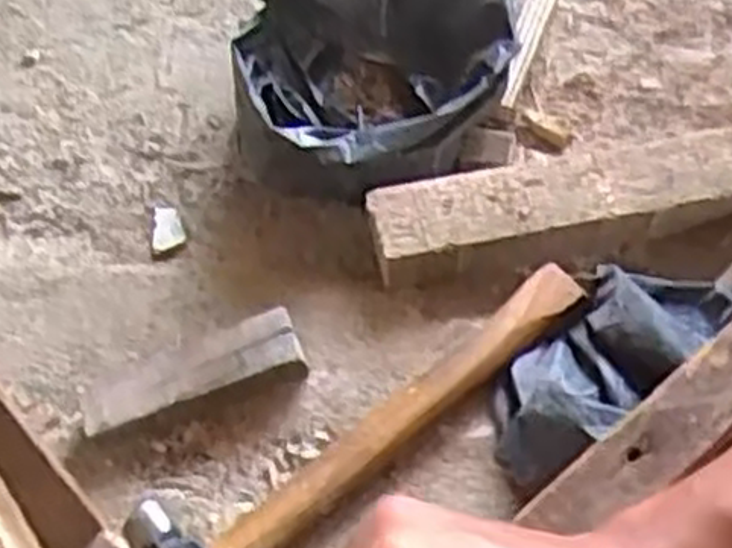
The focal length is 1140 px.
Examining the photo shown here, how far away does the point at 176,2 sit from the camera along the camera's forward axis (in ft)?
2.584

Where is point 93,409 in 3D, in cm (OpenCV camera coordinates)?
(-13.6, 6.7, 58.4)

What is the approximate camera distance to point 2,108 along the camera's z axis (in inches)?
29.77

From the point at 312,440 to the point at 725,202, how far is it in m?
0.256

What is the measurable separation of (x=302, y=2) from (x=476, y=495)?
315 mm

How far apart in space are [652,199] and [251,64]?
0.800ft

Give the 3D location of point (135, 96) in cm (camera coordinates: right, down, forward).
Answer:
(-14.9, -11.6, 74.3)

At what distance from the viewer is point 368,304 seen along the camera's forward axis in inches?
24.56

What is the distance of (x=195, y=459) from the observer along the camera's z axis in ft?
1.930

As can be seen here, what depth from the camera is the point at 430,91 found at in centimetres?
67.7

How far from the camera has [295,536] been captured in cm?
54.4

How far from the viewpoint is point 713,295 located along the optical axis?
1.775 feet

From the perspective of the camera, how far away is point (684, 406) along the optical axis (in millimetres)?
415

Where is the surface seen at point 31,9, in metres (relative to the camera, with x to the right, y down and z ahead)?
(-0.234, -0.185, 0.800)

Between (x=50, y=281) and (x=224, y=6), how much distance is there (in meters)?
0.235

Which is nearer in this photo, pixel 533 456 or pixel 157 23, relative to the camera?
pixel 533 456

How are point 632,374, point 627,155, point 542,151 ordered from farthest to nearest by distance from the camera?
point 542,151
point 627,155
point 632,374

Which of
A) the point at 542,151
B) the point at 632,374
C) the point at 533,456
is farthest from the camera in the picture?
the point at 542,151

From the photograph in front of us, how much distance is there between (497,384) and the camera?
0.569 metres

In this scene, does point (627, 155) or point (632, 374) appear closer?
point (632, 374)

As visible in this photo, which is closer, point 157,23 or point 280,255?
point 280,255

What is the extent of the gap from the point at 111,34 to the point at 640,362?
44.4 cm

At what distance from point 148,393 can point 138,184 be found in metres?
0.168
